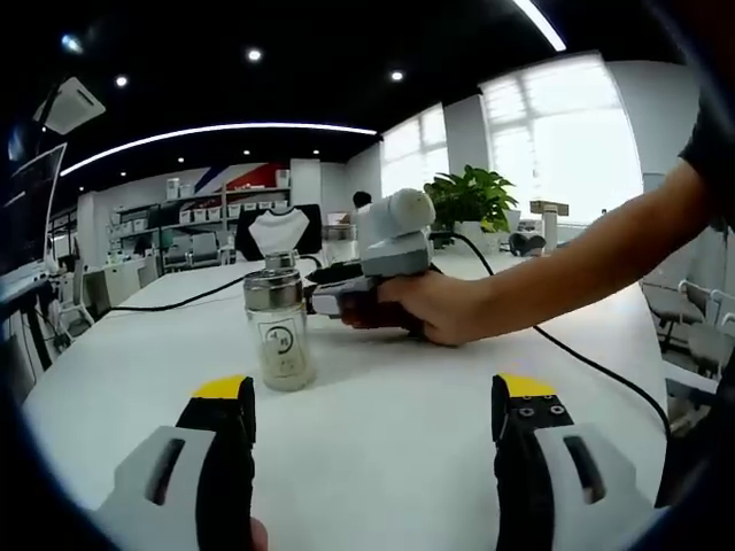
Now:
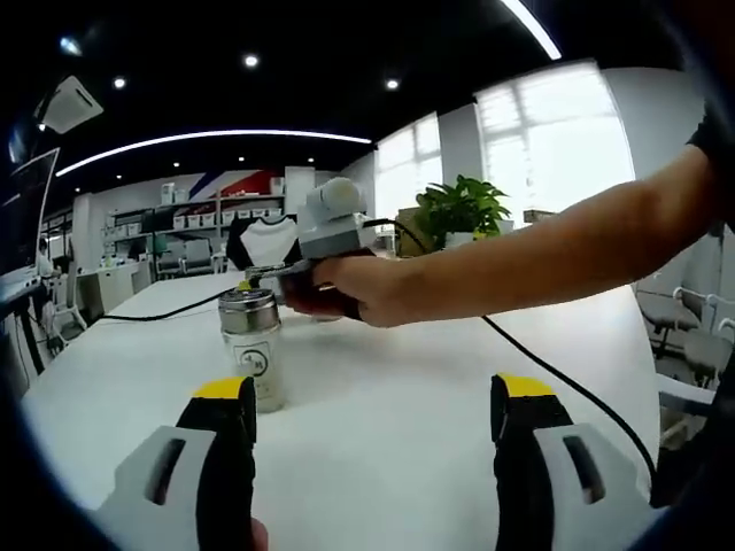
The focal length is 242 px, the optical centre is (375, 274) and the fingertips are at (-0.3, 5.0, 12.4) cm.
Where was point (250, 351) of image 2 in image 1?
[276, 328]
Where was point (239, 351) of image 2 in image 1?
[265, 328]
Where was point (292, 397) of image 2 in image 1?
[316, 376]
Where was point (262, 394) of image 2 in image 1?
[287, 372]
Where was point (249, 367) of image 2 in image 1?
[274, 344]
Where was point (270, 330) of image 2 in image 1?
[295, 307]
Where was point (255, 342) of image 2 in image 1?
[281, 319]
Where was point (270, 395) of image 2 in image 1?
[295, 373]
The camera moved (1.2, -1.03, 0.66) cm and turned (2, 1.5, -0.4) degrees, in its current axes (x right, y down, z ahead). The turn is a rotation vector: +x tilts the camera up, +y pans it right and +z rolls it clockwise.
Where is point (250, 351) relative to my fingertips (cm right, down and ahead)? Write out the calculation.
Match in image 1: (276, 328)
Lens distortion: too large to triangulate
Depth by eye: about 13.9 cm
Right of the camera: about -8.2 cm
Down from the camera: about 5.1 cm
From the fingertips = (right, down, depth) - fingertips = (-8.2, 5.1, 13.9) - (-0.3, 5.0, 12.4) = (-7.9, 0.1, 1.5) cm
Between the fingers? no
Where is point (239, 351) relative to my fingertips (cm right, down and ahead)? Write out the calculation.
Match in image 1: (265, 328)
Lens distortion: too large to triangulate
Depth by eye: about 13.7 cm
Right of the camera: about -9.0 cm
Down from the camera: about 5.2 cm
From the fingertips = (right, down, depth) - fingertips = (-9.0, 5.2, 13.7) - (-0.3, 5.0, 12.4) = (-8.7, 0.2, 1.3) cm
Between the fingers? no
